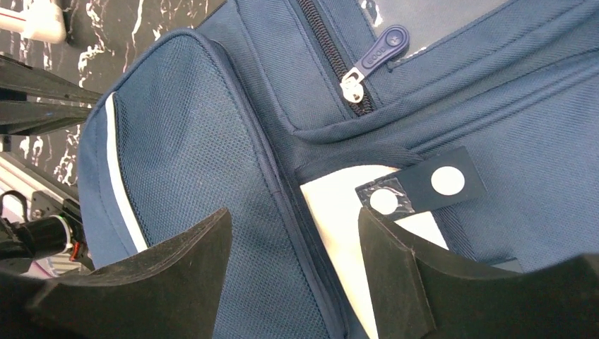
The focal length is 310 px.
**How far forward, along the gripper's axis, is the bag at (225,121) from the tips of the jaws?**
2.1 inches

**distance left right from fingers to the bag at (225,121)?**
Left by 1.6 inches

